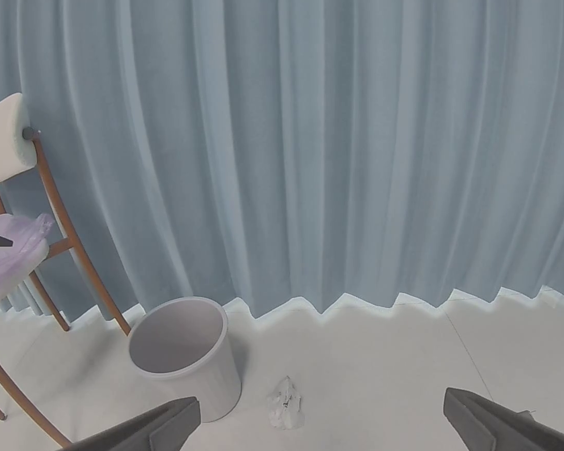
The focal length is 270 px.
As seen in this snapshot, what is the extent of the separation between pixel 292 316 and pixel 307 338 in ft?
0.355

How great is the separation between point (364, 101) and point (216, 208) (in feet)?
1.588

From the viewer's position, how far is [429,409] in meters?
0.470

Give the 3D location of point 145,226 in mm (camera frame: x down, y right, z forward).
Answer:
(-8, -412, 776)

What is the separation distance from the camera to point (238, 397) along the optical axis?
0.580m

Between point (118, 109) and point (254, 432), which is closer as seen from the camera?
point (254, 432)

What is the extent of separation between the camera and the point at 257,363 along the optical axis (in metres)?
0.687

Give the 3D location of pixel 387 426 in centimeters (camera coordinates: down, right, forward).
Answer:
(44.7, 22.8, 46.0)

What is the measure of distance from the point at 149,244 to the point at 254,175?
1.321 ft

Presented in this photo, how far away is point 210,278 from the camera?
81.6 cm

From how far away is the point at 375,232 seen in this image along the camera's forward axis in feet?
2.328

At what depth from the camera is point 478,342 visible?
0.608 m

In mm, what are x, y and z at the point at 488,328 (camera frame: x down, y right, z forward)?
(311, 651, 643)

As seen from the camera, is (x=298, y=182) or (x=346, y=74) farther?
(x=298, y=182)

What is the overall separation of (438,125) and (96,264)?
105.9 centimetres

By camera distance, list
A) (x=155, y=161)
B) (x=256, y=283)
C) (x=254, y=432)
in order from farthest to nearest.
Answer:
(x=256, y=283) > (x=155, y=161) > (x=254, y=432)

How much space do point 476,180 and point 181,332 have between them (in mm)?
855

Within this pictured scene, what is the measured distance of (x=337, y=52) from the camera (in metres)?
0.523

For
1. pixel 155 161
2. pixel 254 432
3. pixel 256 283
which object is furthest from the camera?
pixel 256 283

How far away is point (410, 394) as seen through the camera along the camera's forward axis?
520 mm

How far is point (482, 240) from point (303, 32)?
738 millimetres

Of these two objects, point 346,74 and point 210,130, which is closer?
point 346,74

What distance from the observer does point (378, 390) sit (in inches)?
21.73
